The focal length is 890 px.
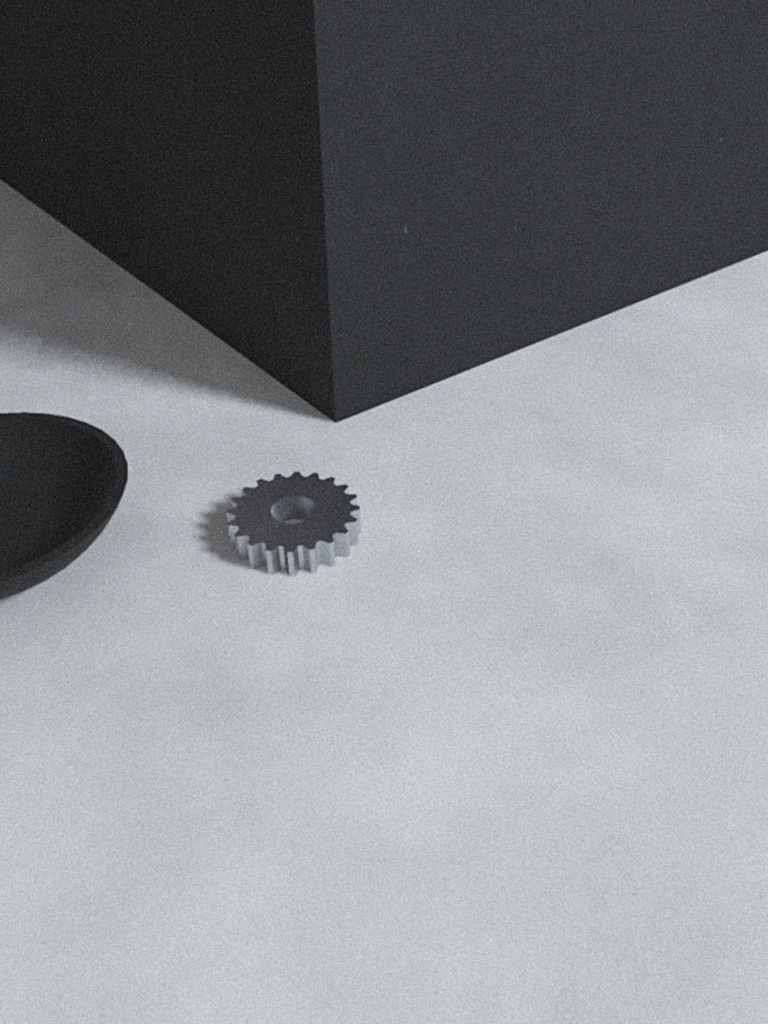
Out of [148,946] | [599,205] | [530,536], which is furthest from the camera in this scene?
[599,205]

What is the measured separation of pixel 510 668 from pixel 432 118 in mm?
156

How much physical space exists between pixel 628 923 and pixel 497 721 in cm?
4.8

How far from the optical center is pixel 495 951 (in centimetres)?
15.0

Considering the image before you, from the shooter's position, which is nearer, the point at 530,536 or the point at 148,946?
the point at 148,946

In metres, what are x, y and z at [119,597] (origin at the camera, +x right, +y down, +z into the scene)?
(-0.066, 0.021, 0.221)

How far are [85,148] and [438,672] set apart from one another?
289mm

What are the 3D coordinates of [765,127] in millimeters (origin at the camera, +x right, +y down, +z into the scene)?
(151, -152, 350)

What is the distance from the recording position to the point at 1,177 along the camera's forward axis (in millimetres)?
490

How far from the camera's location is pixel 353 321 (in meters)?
0.269

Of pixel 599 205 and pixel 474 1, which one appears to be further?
pixel 599 205

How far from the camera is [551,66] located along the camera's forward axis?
0.880 feet

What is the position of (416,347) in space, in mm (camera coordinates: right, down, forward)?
(11, -54, 291)

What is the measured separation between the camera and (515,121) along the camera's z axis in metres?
0.270

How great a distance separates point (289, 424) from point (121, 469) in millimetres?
68

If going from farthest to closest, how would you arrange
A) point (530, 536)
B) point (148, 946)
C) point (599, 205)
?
point (599, 205)
point (530, 536)
point (148, 946)

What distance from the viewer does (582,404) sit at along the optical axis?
293 millimetres

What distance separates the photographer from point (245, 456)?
27.0cm

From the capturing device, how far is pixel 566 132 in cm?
28.5

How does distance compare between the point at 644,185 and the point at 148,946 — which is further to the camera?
the point at 644,185

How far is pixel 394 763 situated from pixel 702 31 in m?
0.268

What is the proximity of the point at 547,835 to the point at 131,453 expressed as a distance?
0.560 feet

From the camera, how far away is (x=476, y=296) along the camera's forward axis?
11.68 inches
